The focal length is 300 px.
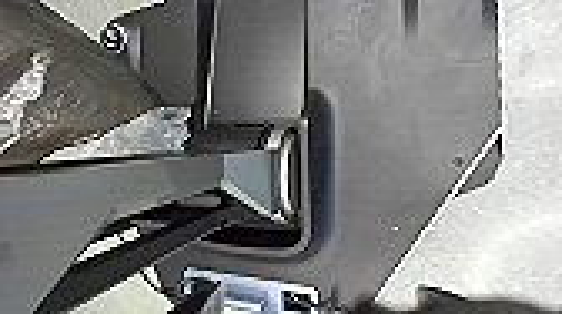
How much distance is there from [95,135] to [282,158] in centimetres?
20.2

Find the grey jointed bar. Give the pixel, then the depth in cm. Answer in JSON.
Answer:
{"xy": [142, 188], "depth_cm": 18.2}

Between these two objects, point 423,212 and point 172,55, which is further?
point 172,55

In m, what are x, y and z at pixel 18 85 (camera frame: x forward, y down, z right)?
(0.258, -0.062, -0.224)

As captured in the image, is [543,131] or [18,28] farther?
[543,131]

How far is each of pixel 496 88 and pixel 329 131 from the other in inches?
7.54

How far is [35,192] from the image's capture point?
12.9 cm

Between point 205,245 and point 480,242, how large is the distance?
1.762 feet

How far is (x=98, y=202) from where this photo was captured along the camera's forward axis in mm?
157

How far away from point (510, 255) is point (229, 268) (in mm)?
545

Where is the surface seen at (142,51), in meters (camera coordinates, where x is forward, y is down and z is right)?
(0.535, -0.187, -0.244)

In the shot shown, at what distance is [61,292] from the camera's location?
14.8 centimetres

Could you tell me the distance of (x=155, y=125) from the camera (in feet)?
1.33

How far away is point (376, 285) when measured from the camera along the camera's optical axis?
36.4 centimetres

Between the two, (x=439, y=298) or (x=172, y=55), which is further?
(x=172, y=55)

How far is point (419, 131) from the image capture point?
0.36m

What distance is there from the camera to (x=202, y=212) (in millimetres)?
275

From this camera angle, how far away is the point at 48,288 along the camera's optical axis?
13.6cm
